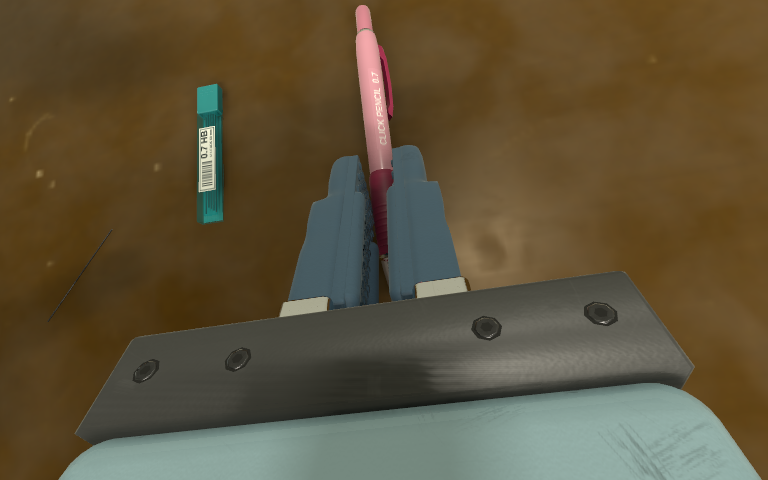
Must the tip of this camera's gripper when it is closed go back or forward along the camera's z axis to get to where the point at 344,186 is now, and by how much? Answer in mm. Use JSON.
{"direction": "back", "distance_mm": 26}

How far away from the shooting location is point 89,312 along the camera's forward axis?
0.20 meters

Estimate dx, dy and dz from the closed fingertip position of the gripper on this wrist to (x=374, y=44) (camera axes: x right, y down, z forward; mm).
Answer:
(-4, -66, 19)

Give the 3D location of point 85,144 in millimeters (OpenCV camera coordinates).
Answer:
(-185, -59, 231)

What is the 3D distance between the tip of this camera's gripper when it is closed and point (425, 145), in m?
0.06

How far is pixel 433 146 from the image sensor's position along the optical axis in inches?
7.79

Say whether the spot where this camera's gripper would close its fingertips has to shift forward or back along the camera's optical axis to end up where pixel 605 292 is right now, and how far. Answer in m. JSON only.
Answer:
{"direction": "back", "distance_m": 0.090}

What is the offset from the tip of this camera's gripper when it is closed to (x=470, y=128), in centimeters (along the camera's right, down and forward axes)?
(4.6, -3.5, 4.6)

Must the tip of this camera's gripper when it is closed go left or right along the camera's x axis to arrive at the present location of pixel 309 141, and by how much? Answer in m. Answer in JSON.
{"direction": "left", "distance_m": 0.041}

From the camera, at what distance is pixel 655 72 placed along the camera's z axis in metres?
0.19

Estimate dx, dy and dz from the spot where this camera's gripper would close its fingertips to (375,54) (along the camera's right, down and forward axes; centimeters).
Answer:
(-0.3, -6.0, 1.7)

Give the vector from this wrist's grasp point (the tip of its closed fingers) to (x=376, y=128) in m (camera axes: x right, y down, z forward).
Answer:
(-0.002, -0.024, 0.006)

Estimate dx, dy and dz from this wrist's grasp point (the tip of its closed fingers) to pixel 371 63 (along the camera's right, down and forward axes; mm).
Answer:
(-5, -55, 15)

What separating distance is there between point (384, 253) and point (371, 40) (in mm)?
100

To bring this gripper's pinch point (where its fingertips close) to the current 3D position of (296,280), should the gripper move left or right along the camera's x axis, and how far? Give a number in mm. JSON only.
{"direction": "left", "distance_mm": 21}

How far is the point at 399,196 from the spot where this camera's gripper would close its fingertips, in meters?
0.04

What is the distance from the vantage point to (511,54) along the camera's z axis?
0.20m

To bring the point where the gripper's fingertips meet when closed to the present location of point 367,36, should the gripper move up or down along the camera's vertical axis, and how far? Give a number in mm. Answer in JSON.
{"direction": "up", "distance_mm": 69}
